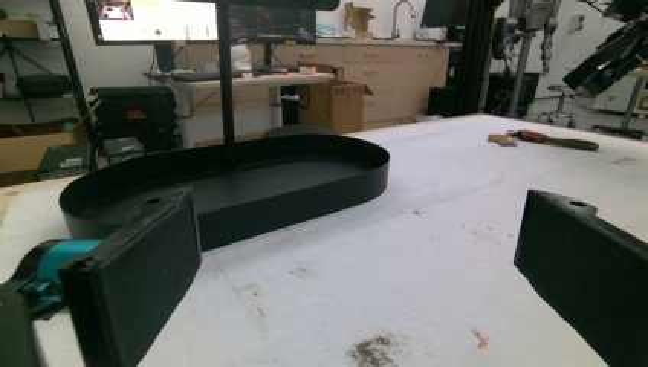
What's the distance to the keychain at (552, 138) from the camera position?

0.510 meters

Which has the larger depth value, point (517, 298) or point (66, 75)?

point (66, 75)

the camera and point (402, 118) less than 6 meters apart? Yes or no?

yes

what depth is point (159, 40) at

1.490 meters

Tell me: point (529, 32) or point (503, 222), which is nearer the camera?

point (503, 222)

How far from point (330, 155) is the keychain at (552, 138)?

0.359 meters

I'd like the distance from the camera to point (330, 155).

0.423 meters

